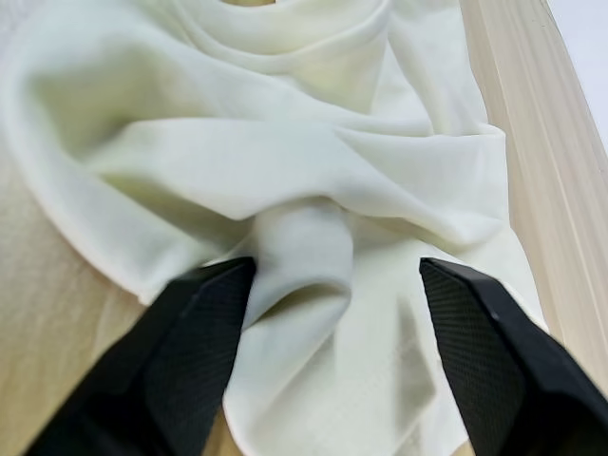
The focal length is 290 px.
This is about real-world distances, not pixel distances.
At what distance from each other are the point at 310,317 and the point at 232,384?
1.09 inches

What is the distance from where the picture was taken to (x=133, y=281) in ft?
0.24

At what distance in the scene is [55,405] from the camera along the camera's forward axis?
0.07 meters

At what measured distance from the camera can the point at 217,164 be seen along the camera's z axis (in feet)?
0.27

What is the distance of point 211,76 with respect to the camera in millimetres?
93

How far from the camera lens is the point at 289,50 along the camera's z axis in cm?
12.2

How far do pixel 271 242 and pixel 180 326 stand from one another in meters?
0.04

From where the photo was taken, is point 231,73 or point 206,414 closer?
point 206,414

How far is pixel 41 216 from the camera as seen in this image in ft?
0.25

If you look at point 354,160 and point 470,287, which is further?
point 354,160

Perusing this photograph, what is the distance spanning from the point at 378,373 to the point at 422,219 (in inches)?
2.56

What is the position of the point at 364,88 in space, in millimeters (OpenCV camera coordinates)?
(25, -72, 134)

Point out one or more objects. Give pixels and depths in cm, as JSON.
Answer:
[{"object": "T-shirt", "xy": [304, 247], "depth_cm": 8.6}]

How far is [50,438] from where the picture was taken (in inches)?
1.75

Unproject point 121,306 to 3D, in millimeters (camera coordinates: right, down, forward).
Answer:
(-52, 17, 79)

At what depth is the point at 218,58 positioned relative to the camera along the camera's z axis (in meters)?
0.10

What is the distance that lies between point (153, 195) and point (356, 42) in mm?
114
